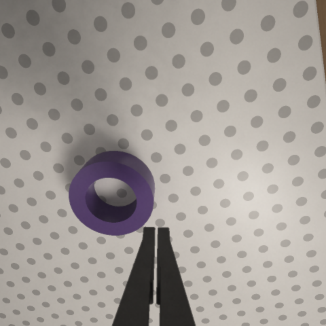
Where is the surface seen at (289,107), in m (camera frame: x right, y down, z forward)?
(0.073, -0.032, 0.137)

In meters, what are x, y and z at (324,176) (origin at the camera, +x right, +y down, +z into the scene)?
(0.105, 0.009, 0.153)

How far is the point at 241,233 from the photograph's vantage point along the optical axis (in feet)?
0.562

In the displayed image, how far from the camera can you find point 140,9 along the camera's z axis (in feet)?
0.388

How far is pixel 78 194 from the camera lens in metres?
0.138

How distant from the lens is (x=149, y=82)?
5.18 inches

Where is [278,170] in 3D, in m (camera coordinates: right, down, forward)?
(0.075, 0.005, 0.152)

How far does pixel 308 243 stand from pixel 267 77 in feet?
0.412

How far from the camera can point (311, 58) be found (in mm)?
127

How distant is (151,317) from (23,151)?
18.0cm

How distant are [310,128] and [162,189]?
0.326 ft

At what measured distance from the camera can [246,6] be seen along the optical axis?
118 millimetres

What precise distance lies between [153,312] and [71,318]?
7.8 centimetres

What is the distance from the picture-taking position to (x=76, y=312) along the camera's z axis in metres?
0.207

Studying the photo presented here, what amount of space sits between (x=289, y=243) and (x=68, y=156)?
0.171 metres

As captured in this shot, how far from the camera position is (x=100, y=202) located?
0.518 feet

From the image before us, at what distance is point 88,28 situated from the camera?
122mm
